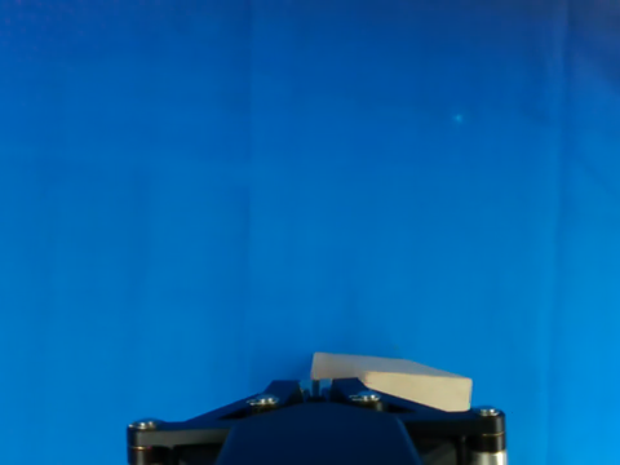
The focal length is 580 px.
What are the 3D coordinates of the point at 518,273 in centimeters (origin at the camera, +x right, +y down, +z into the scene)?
(13.6, 2.6, 37.8)

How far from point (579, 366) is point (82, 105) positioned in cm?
34.9

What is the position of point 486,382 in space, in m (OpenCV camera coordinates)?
(0.111, 0.095, 0.366)

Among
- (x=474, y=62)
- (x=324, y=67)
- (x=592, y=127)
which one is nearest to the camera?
(x=324, y=67)

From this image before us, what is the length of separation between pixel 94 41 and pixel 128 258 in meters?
0.104

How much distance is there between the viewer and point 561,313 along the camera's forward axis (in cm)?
39.1

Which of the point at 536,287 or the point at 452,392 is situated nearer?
the point at 452,392

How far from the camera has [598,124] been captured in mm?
409

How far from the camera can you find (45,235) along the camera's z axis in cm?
27.0

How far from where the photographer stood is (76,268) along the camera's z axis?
27.4 cm

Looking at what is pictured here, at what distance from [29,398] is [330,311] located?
0.153m

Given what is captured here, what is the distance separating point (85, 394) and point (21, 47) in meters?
0.161

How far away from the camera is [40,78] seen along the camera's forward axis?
27.0 centimetres

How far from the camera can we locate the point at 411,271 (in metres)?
0.346

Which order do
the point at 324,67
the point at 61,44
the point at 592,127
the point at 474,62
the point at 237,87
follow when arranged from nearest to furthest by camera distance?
1. the point at 61,44
2. the point at 237,87
3. the point at 324,67
4. the point at 474,62
5. the point at 592,127

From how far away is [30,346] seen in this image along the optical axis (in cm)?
26.6

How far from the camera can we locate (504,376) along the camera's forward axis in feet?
1.219

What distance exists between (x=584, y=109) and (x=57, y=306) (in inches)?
13.98

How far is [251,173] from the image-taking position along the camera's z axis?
0.308 metres

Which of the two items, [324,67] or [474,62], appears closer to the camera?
[324,67]

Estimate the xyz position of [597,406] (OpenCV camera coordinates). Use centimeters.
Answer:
(20.0, 12.1, 40.3)

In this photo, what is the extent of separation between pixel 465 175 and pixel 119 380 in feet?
0.760

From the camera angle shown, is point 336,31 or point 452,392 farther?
point 336,31
